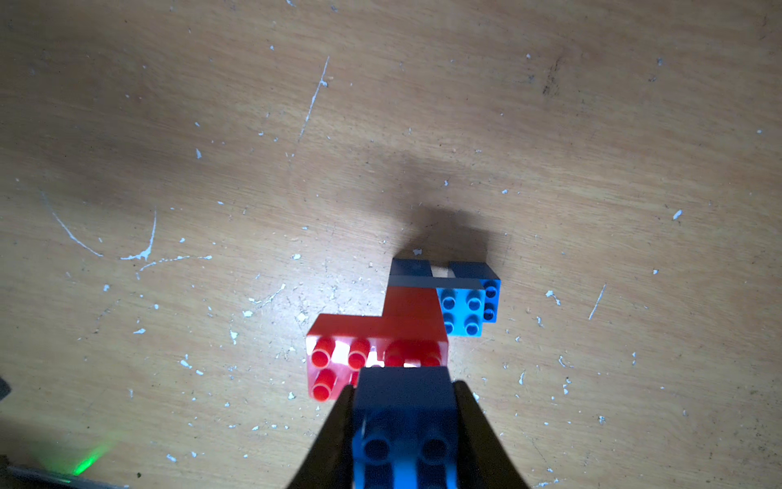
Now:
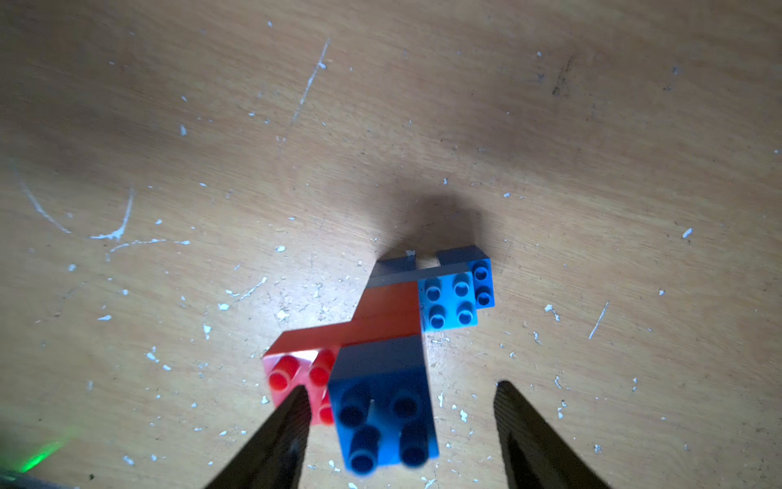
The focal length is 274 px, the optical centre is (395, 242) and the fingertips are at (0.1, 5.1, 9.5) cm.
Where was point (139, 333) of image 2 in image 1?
[172, 343]
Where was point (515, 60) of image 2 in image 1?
[506, 63]
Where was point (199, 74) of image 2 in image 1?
[210, 100]
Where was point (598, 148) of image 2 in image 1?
[589, 141]
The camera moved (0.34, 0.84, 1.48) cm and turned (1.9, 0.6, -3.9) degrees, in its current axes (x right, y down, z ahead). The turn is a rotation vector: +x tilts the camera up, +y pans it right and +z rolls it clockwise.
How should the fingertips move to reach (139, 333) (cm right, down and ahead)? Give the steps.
Match in image 1: (172, 343)
Lens distortion: small
Corrected for the turn = (172, 343) rotated by (-1.9, -0.6, 3.9) degrees = (158, 338)
Shift in x = 158 − 139 = 19 px
Pixels from centre = 158 − 395 = -237 px
Depth = (focal length × move right − pixels from centre × move ahead) ÷ shift = (274 × 0.34 − (-237) × 1.48) ÷ 19 = (93.16 − (-350.76)) ÷ 19 = 443.92 ÷ 19 = 23.4 cm
Right of the camera ≈ -21.9 cm
Down from the camera ≈ 7.2 cm
Offset = (right, down, depth) − fingertips = (-21.9, 7.2, 23.4) − (0.1, 5.1, 9.5) = (-22.0, 2.1, 13.9) cm
Would the fingertips close on that exact spot? no
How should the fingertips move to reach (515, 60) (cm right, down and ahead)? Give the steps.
Match in image 1: (506, 63)
Lens distortion: small
Corrected for the turn = (506, 63) rotated by (-1.9, -0.6, 3.9) degrees = (512, 84)
Shift in y = 84 − 60 = 24 px
Pixels from centre = 84 − 242 = -158 px
Depth = (focal length × move down − pixels from centre × move ahead) ÷ shift = (274 × 0.84 − (-158) × 1.48) ÷ 24 = (230.16 − (-233.84)) ÷ 24 = 464 ÷ 24 = 19.3 cm
Right of the camera ≈ 8.4 cm
Down from the camera ≈ -12.0 cm
Offset = (right, down, depth) − fingertips = (8.4, -12.0, 19.3) − (0.1, 5.1, 9.5) = (8.3, -17.1, 9.8) cm
Would the fingertips close on that exact spot? no
